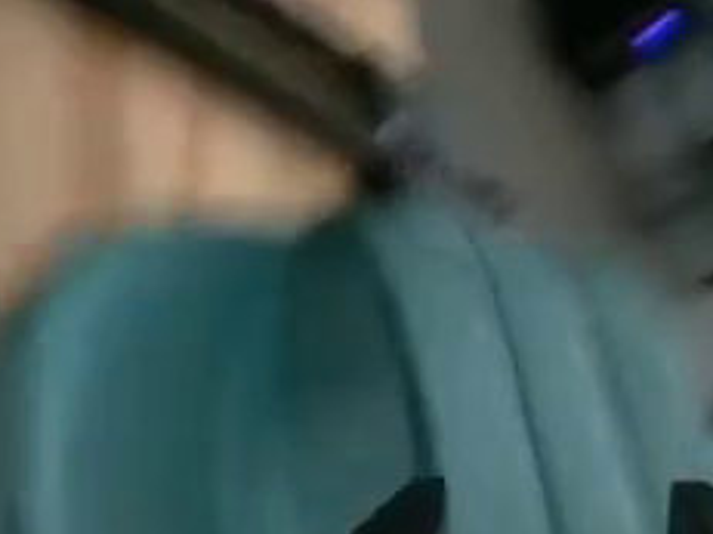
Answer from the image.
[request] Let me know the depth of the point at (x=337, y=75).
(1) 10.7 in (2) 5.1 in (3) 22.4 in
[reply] (3) 22.4 in
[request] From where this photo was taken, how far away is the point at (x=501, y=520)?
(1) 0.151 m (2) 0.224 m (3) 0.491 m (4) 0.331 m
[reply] (1) 0.151 m
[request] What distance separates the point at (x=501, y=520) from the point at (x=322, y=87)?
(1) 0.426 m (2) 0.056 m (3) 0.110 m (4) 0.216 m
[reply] (1) 0.426 m
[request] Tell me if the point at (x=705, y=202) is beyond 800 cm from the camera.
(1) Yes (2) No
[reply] (2) No
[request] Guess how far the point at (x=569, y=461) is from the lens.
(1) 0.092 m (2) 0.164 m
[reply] (2) 0.164 m
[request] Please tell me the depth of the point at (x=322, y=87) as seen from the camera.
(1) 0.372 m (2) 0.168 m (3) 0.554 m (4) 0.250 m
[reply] (3) 0.554 m
